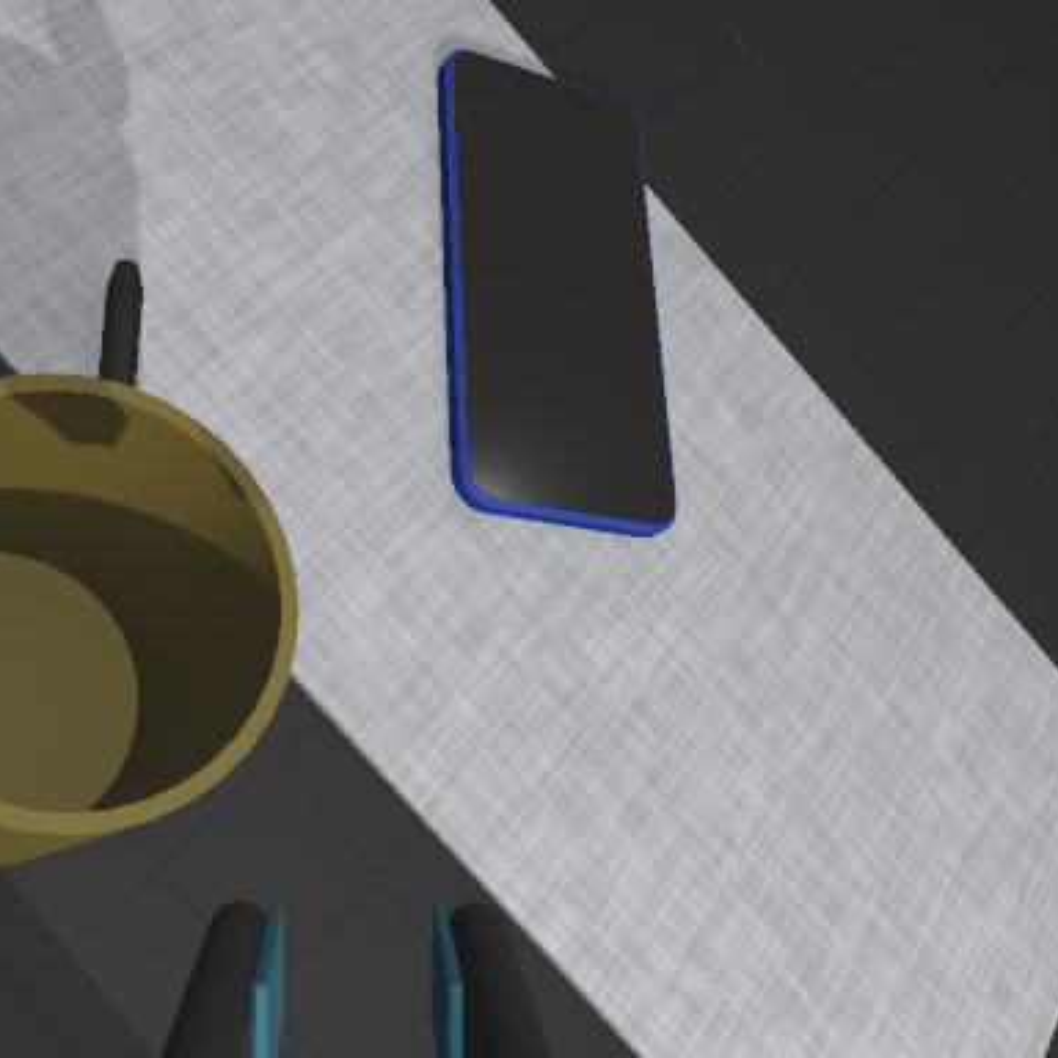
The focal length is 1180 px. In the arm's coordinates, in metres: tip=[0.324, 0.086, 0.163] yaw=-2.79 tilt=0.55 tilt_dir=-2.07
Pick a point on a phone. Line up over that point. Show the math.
Phone: at (549, 304)
Going straight down, the gripper lands at: (79, 948)
Offset right in the image ~ 0.122 m
Offset up in the image ~ 0.182 m
Image right, in the arm's axes = (cos(yaw), sin(yaw)) = (cos(-2.79), sin(-2.79)) = (-0.939, -0.344)
Image up, in the arm's axes = (-sin(yaw), cos(yaw)) = (0.344, -0.939)
Move = offset right * image right + offset up * image up = 0.122 * (-0.939, -0.344) + 0.182 * (0.344, -0.939) = (-0.052, -0.213) m
Target = tip + move = (0.324, 0.086) + (-0.052, -0.213) = (0.272, -0.127) m
Length of the move = sqrt((-0.052)**2 + (-0.213)**2) = 0.219 m
Lined up to begin with (within 0.02 m)? 0.219 >= 0.02, so no
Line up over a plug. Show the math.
Plug: at (122, 323)
Going straight down, the gripper lands at: (79, 948)
Offset right in the image ~ -0.005 m (measured parallel to the ground, though from here the point appears right of the landing spot)
Offset up in the image ~ 0.144 m
Image right, in the arm's axes = (cos(yaw), sin(yaw)) = (cos(-2.79), sin(-2.79)) = (-0.939, -0.344)
Image up, in the arm's axes = (-sin(yaw), cos(yaw)) = (0.344, -0.939)
Move = offset right * image right + offset up * image up = -0.005 * (-0.939, -0.344) + 0.144 * (0.344, -0.939) = (0.054, -0.133) m
Target = tip + move = (0.324, 0.086) + (0.054, -0.133) = (0.378, -0.047) m
Length of the move = sqrt(0.054**2 + (-0.133)**2) = 0.144 m
Lined up to begin with (within 0.02 m)? 0.144 >= 0.02, so no
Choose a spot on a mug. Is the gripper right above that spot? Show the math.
Mug: at (17, 626)
Going straight down, the gripper lands at: (79, 948)
Offset right in the image ~ -0.020 m
Offset up in the image ~ 0.068 m
Image right, in the arm's axes = (cos(yaw), sin(yaw)) = (cos(-2.79), sin(-2.79)) = (-0.939, -0.344)
Image up, in the arm's axes = (-sin(yaw), cos(yaw)) = (0.344, -0.939)
Move = offset right * image right + offset up * image up = -0.020 * (-0.939, -0.344) + 0.068 * (0.344, -0.939) = (0.042, -0.057) m
Target = tip + move = (0.324, 0.086) + (0.042, -0.057) = (0.366, 0.029) m
Length of the move = sqrt(0.042**2 + (-0.057)**2) = 0.071 m
Lined up (within 0.02 m)? 0.071 >= 0.02, so no
